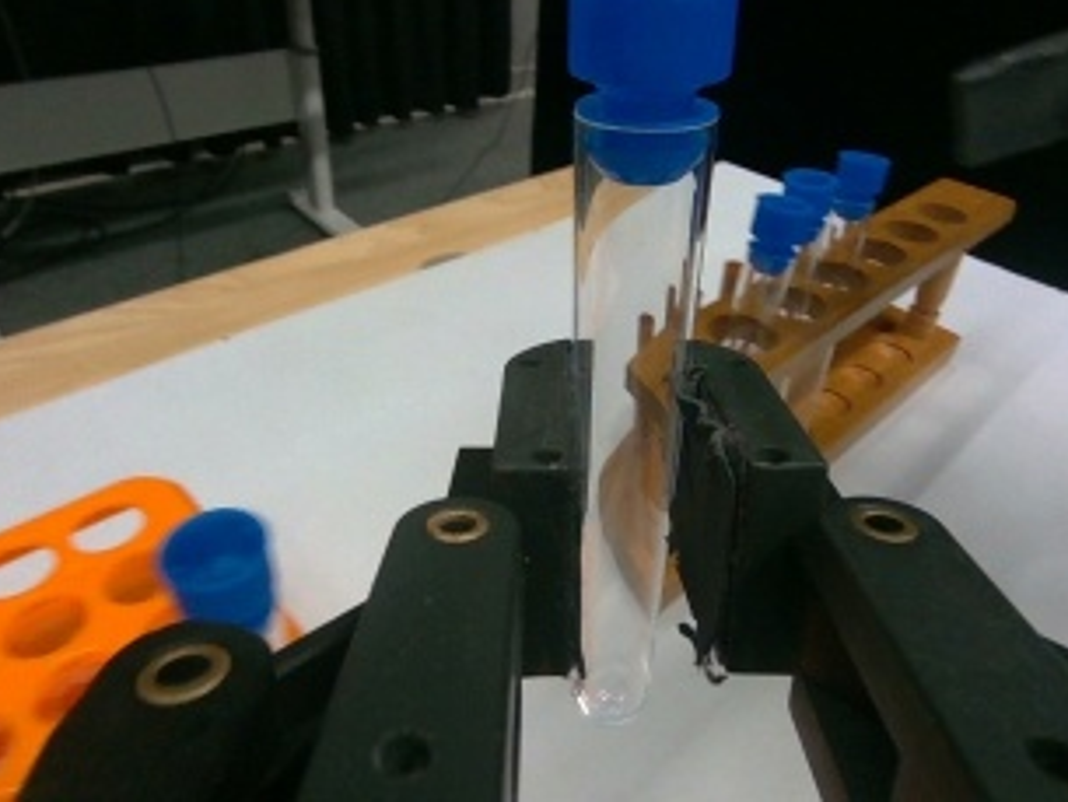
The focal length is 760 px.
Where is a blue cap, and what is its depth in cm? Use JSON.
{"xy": [215, 555], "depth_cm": 11.5}
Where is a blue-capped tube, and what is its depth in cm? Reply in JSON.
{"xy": [653, 8], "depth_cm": 5.5}
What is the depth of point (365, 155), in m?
2.214
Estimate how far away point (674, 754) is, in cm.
21.3
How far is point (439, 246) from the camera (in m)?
0.494
